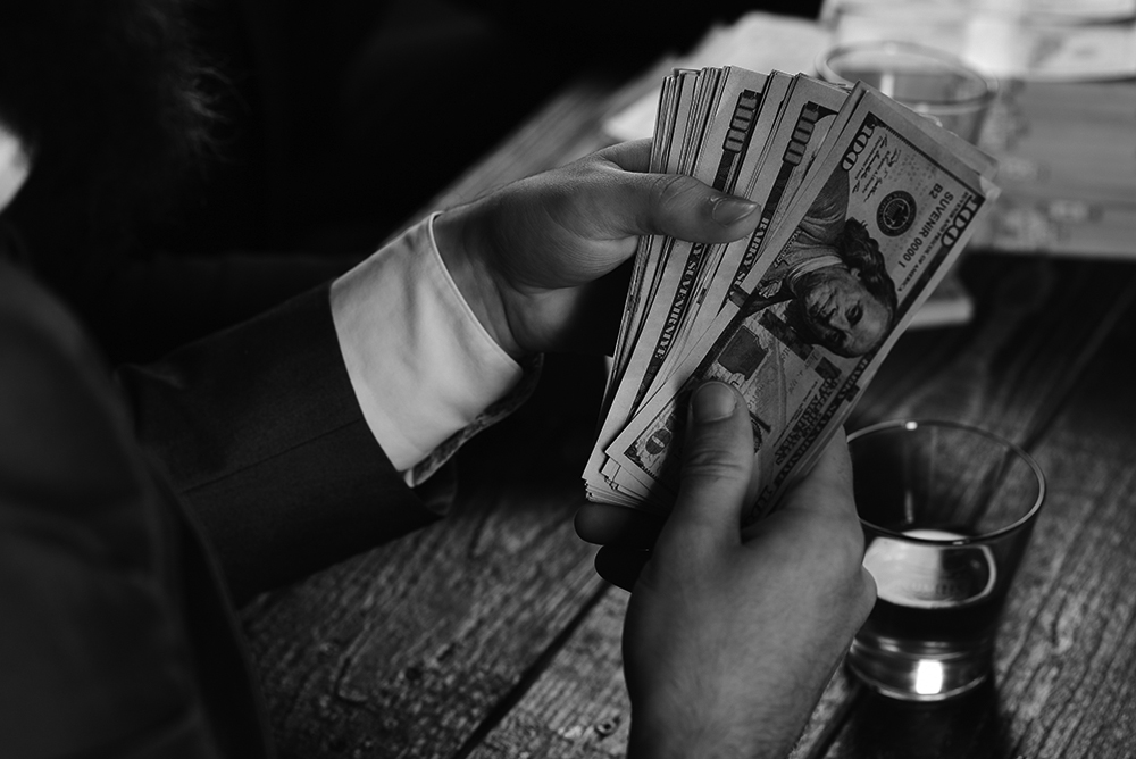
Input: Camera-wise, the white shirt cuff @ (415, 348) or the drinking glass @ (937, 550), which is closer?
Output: I'd say the drinking glass.
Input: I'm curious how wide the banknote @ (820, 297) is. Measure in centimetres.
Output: Around 5.7 cm, I'd say.
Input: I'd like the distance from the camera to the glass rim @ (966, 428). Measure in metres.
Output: About 0.651 m from the camera.
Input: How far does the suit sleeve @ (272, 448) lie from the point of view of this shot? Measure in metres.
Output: Roughly 0.686 m.
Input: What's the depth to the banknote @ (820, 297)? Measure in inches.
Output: I'd estimate 25.1 in.
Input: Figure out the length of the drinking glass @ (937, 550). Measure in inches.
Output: 3.8 in or so.
